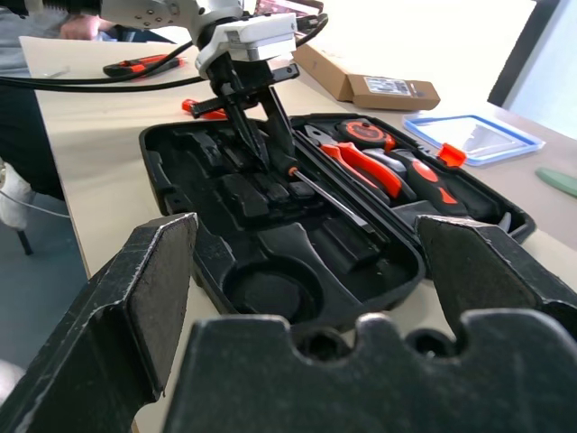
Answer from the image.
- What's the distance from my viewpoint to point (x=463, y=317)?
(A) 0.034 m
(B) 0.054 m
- B
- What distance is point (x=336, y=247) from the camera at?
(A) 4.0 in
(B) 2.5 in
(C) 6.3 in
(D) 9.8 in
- D
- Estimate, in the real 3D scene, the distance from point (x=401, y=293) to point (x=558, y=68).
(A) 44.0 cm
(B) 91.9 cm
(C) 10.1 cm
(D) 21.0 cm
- B
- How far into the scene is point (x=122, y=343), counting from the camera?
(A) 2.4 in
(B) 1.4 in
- A
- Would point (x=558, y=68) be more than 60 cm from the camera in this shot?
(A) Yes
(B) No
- A
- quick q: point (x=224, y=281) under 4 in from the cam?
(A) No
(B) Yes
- A
